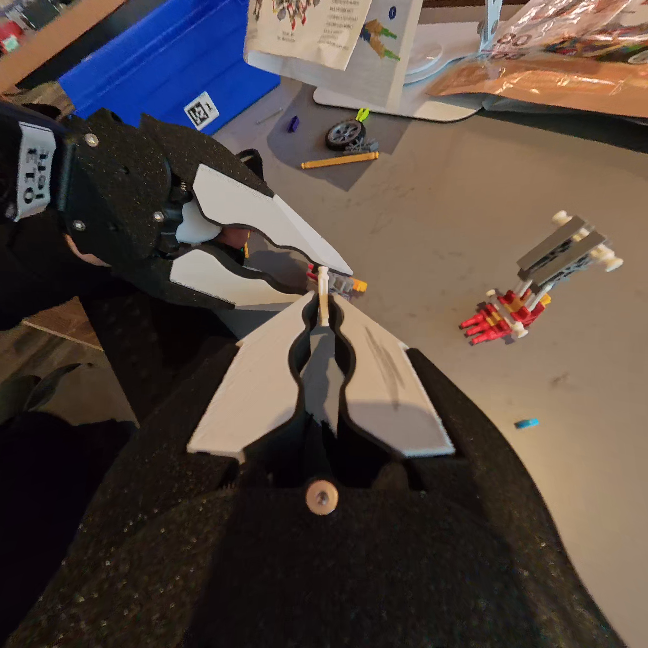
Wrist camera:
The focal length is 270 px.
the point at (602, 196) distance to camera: 19 cm
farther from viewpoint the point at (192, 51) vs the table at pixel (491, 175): the point at (192, 51)
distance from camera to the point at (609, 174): 20 cm
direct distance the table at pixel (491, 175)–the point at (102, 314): 39 cm
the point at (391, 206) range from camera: 25 cm
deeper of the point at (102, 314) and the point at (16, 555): the point at (102, 314)
